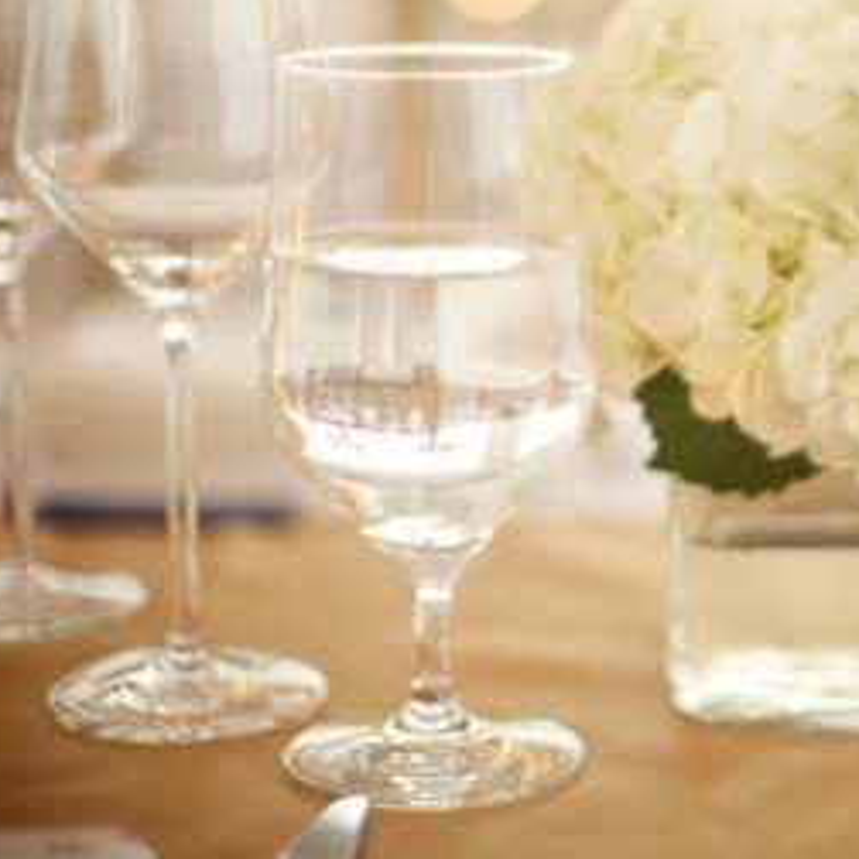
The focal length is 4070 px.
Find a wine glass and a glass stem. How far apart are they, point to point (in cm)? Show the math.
Wine glass: pixel (169, 176), depth ~ 101.4 cm
Glass stem: pixel (183, 491), depth ~ 104.0 cm
Gap in the image plane ~ 8.0 cm
Depth gap = 104.0 - 101.4 = 2.6 cm
Distance = sqrt(gap in the image plane**2 + depth gap**2) = sqrt(8.0**2 + 2.6**2) = 8.4 cm
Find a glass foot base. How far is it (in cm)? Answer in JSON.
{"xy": [436, 761], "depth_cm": 97.7}
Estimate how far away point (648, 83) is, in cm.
101.4
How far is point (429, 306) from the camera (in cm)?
93.4
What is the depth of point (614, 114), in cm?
101.2
